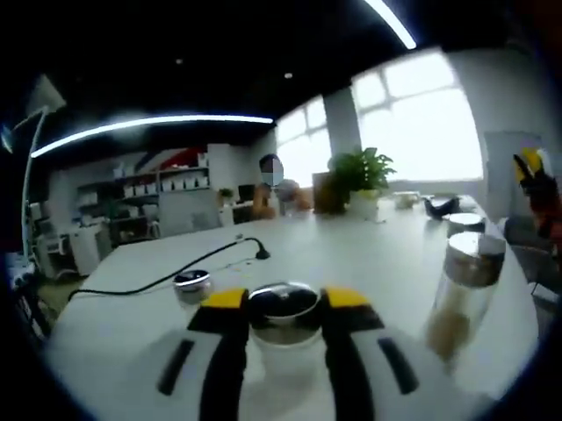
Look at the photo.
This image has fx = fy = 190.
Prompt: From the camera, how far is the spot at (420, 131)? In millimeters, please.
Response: 1789

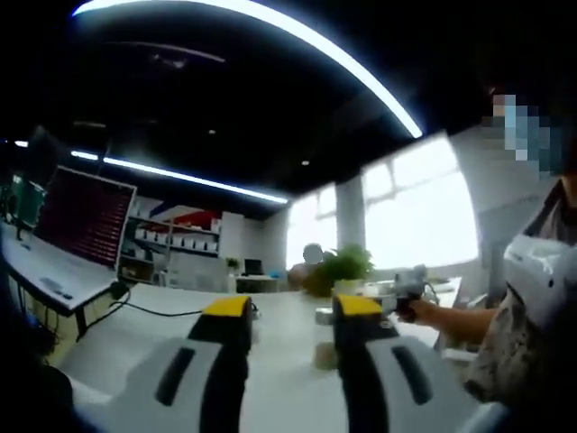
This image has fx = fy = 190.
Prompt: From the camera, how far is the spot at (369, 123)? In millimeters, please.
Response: 2508

